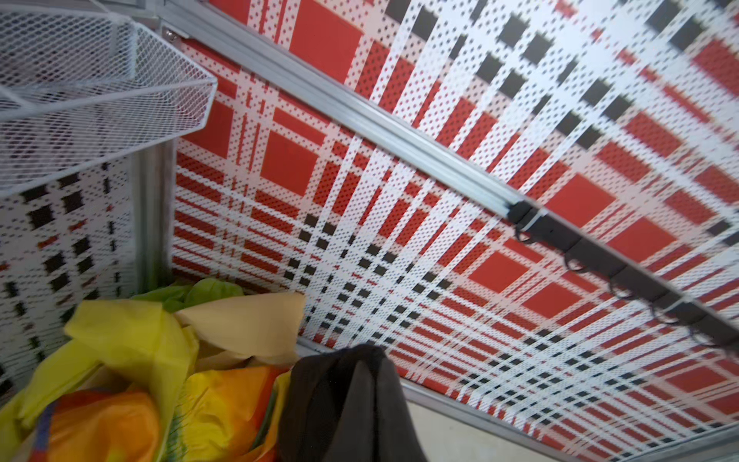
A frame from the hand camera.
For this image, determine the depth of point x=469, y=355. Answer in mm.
569 millimeters
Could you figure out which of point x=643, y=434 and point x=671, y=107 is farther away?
Point x=643, y=434
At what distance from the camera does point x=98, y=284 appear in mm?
382 millimeters
